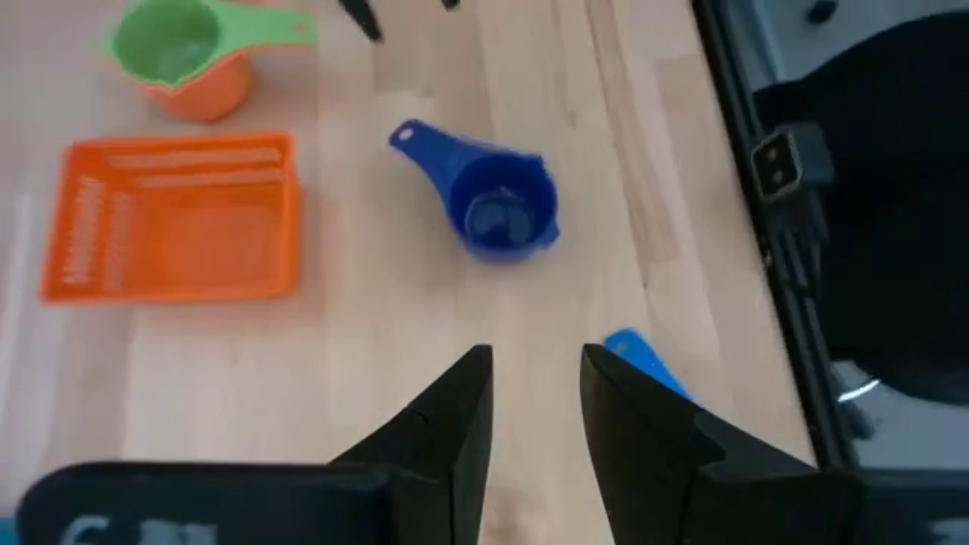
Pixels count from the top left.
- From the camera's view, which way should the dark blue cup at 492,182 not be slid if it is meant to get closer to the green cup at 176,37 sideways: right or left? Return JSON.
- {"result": "right"}
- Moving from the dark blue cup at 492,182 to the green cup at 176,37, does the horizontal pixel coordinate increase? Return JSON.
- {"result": "no"}
